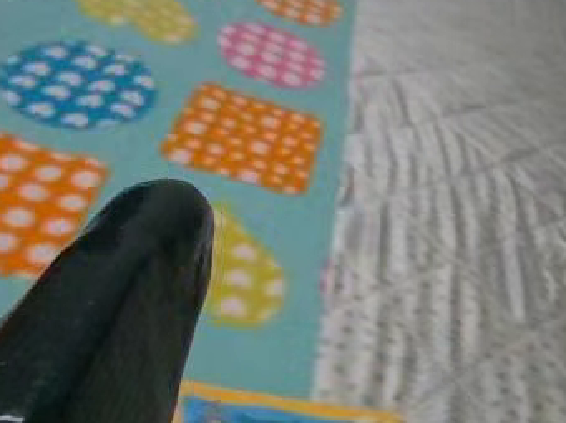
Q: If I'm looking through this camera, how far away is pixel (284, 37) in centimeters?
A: I'd estimate 81.5 centimeters.
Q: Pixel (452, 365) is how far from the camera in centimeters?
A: Somewhere near 51.2 centimeters.
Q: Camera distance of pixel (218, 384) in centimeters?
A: Pixel (218, 384) sits about 44.8 centimeters away.
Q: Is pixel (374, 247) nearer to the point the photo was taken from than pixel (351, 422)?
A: nope
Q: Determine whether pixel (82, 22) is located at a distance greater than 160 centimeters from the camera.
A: nope
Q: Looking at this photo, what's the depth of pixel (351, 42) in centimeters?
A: Close to 86.1 centimeters.
